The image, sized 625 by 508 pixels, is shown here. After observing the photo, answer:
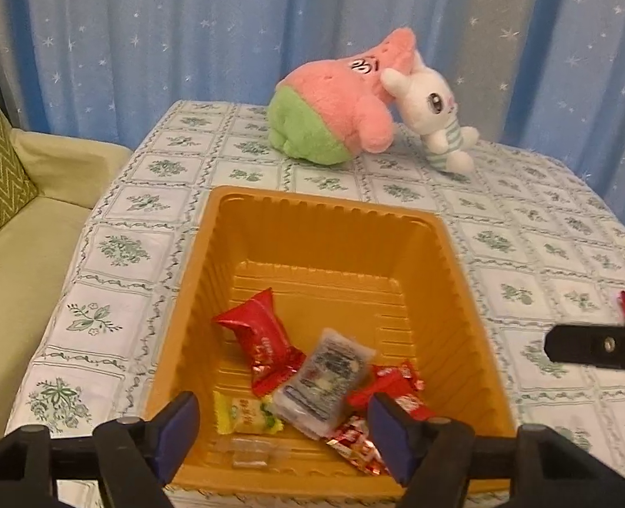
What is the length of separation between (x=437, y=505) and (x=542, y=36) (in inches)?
38.30

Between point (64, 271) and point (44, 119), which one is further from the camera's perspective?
point (44, 119)

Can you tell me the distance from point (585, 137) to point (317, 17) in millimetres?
646

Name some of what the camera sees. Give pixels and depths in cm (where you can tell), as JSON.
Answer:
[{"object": "green-patterned tablecloth", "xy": [562, 251], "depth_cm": 52.0}, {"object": "white bunny plush", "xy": [433, 110], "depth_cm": 57.0}, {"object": "pink-and-green plush", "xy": [333, 110], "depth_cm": 52.7}, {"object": "red packet", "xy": [260, 334], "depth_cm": 29.8}, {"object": "grey clear packet", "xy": [324, 381]}, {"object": "orange plastic tray", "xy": [327, 201], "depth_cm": 39.5}]

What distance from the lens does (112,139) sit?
3.672 ft

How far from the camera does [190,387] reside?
24.8 centimetres

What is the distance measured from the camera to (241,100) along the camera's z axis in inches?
37.76

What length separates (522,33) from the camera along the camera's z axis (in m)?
0.680

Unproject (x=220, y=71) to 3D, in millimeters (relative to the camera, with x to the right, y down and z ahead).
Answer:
(-201, -419, 924)

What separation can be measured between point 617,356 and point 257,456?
209 mm

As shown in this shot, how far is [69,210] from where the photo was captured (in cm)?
101.1

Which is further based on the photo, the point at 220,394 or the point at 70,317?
the point at 70,317

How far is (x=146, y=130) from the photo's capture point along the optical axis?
1062mm

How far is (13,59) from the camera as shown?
3.108 ft

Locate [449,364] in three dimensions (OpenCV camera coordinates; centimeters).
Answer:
(10.1, 7.9, 30.4)

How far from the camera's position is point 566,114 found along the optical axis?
81.2 centimetres

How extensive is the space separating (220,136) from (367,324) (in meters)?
0.396

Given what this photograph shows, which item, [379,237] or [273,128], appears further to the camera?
[273,128]
